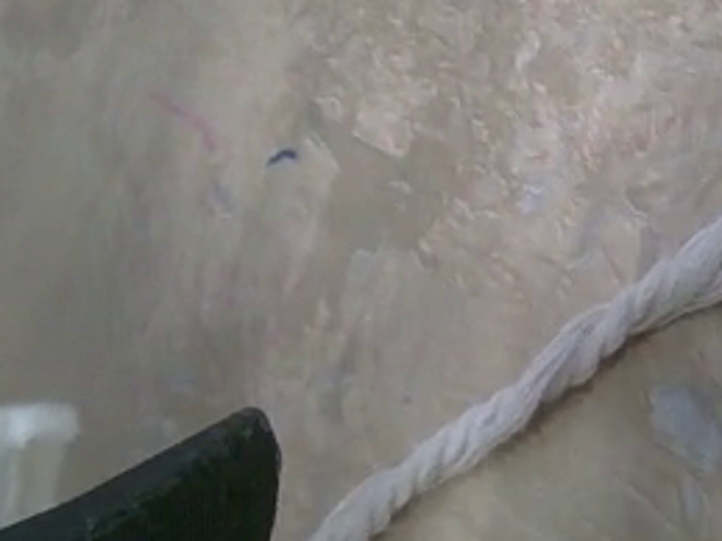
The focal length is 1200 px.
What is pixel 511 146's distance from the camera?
0.213 metres

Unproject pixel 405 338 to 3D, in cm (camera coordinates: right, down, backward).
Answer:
(0.9, 1.2, -21.4)

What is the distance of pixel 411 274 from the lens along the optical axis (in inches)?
8.59

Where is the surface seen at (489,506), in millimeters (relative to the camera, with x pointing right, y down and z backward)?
(21, 37, -192)

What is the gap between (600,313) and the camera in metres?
0.187

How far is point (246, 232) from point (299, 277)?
1.9 centimetres

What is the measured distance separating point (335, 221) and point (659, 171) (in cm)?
6.8

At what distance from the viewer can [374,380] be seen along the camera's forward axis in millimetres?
215

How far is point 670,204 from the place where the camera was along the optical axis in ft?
0.618

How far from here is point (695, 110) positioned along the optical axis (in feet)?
0.627

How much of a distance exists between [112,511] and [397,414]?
0.332 ft

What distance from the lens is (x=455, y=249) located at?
0.213 meters

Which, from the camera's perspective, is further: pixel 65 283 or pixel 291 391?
pixel 65 283

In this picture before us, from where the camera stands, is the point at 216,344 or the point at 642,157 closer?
the point at 642,157

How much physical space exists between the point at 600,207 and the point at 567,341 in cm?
2.4

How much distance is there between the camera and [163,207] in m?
0.267

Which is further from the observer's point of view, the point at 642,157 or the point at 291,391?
the point at 291,391

